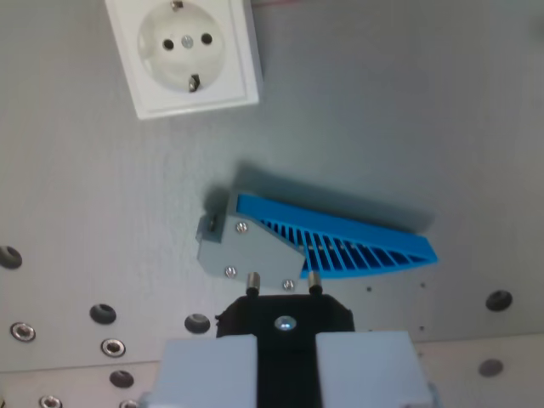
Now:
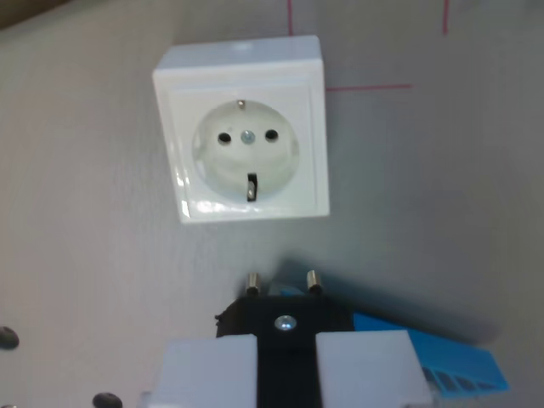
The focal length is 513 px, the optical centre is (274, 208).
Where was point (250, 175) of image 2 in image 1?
[193, 75]
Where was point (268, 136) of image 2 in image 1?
[204, 40]
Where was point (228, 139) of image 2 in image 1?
[171, 45]
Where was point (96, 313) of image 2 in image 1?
[84, 228]
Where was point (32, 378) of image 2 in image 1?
[35, 295]
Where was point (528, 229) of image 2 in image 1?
[444, 120]
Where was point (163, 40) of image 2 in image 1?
out of view
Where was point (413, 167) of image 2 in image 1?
[338, 72]
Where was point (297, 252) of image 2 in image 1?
[249, 158]
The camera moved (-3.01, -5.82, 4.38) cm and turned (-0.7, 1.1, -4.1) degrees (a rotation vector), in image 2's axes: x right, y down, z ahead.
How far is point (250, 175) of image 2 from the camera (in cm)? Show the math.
In image 1: (193, 75)
Lens distortion: small
Without the rotation = (193, 75) rotated by (0.7, -1.1, 4.1) degrees = (193, 62)
Shift in y = 62 - 175 = -113 px
Pixels from centre = 62 - 208 = -146 px
Depth = (focal length * move down - pixels from centre * move ahead) / shift = (513 * (-5.82) - (-146) * 4.38) / (-113) = (-2985.66 - (-639.48)) / (-113) = -2346.18 / (-113) = 20.8 cm
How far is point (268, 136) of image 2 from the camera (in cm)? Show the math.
In image 1: (204, 40)
Lens distortion: small
Without the rotation = (204, 40) rotated by (0.7, -1.1, 4.1) degrees = (206, 28)
Shift in y = 28 - 136 = -108 px
Pixels from centre = 28 - 208 = -180 px
Depth = (focal length * move down - pixels from centre * move ahead) / shift = (513 * (-5.82) - (-180) * 4.38) / (-108) = (-2985.66 - (-788.4)) / (-108) = -2197.26 / (-108) = 20.3 cm
